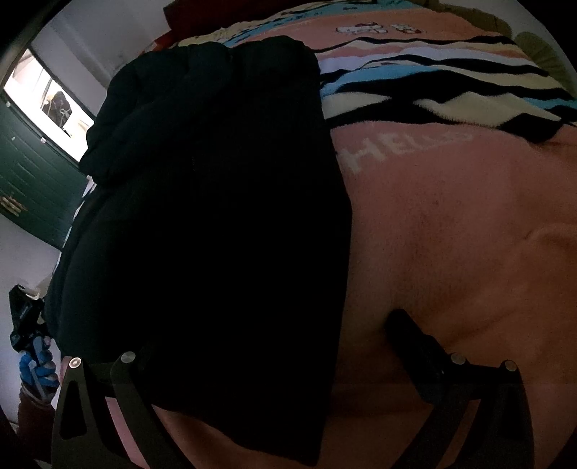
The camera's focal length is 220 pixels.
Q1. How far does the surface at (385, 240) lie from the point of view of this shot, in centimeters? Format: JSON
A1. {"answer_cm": 10.1}

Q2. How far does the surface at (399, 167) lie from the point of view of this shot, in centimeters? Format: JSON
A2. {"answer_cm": 11.2}

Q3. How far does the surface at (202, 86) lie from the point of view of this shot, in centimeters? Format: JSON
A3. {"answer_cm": 17.4}

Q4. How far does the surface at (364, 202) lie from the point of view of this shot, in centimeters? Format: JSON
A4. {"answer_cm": 11.2}

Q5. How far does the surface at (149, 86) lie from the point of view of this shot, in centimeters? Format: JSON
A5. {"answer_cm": 18.6}

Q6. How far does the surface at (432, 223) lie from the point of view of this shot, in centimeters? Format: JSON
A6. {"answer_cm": 9.5}

